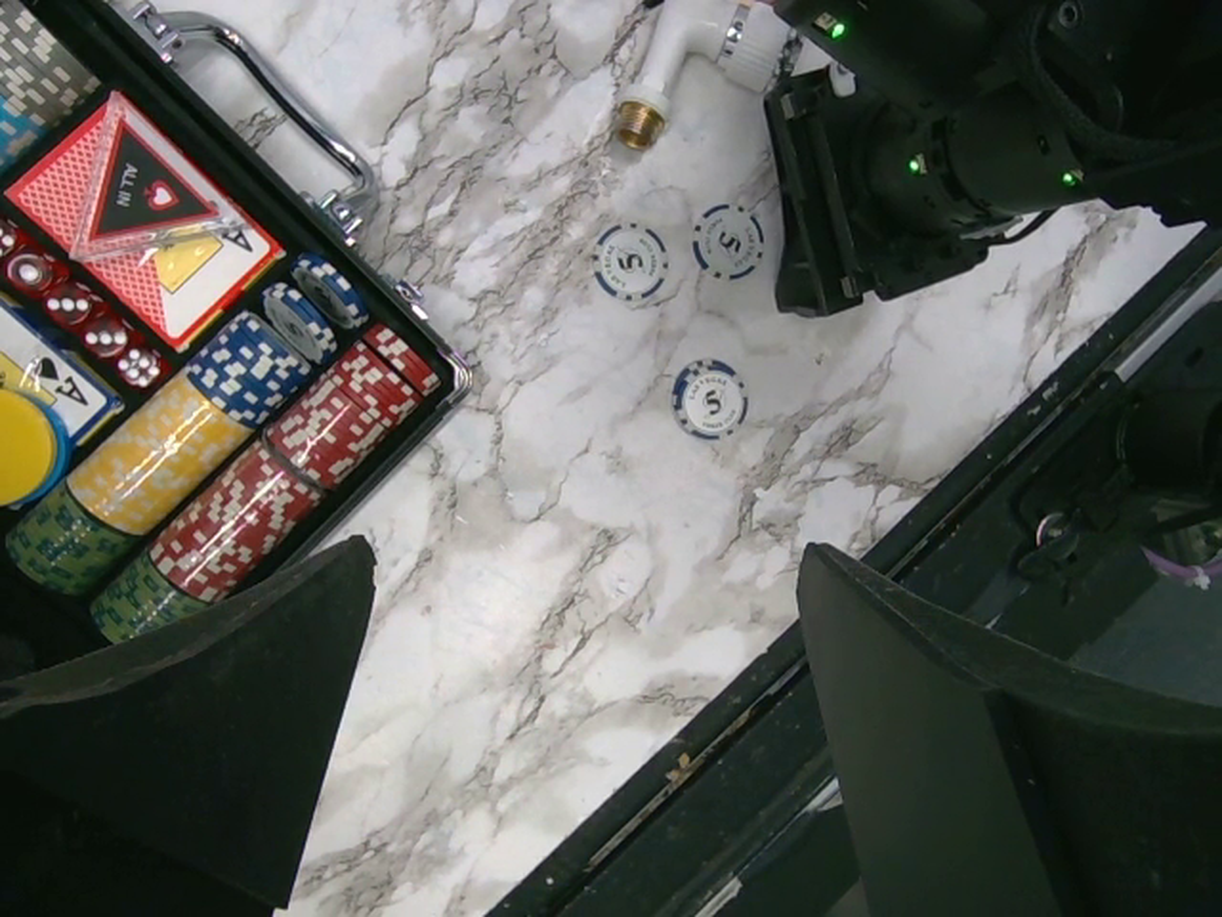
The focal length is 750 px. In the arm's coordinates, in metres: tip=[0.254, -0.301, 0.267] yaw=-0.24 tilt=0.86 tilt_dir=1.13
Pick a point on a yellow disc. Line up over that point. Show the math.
Yellow disc: at (27, 434)
Going straight down, the gripper lands at: (499, 484)
Offset right in the image: about -0.200 m
Offset up in the image: about 0.027 m
Image right, in the arm's axes = (cos(yaw), sin(yaw)) = (cos(-0.24), sin(-0.24)) = (0.971, -0.238)
Image up, in the arm's axes = (-sin(yaw), cos(yaw)) = (0.238, 0.971)
Move = offset right * image right + offset up * image up = -0.200 * (0.971, -0.238) + 0.027 * (0.238, 0.971) = (-0.188, 0.074) m
Goal = tip + move = (0.254, -0.301) + (-0.188, 0.074) = (0.066, -0.227) m
Distance to move = sqrt((-0.188)^2 + 0.074^2) = 0.202 m
Lined up before moving (within 0.02 m)? 0.202 >= 0.02, so no
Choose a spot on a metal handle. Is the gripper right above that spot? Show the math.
Metal handle: at (172, 33)
Going straight down, the gripper lands at: (499, 484)
Offset right in the image: about -0.141 m
Offset up in the image: about 0.200 m
Image right, in the arm's axes = (cos(yaw), sin(yaw)) = (cos(-0.24), sin(-0.24)) = (0.971, -0.238)
Image up, in the arm's axes = (-sin(yaw), cos(yaw)) = (0.238, 0.971)
Move = offset right * image right + offset up * image up = -0.141 * (0.971, -0.238) + 0.200 * (0.238, 0.971) = (-0.089, 0.228) m
Goal = tip + move = (0.254, -0.301) + (-0.089, 0.228) = (0.165, -0.073) m
Distance to move = sqrt((-0.089)^2 + 0.228^2) = 0.245 m
Lined up (within 0.02 m)? 0.245 >= 0.02, so no
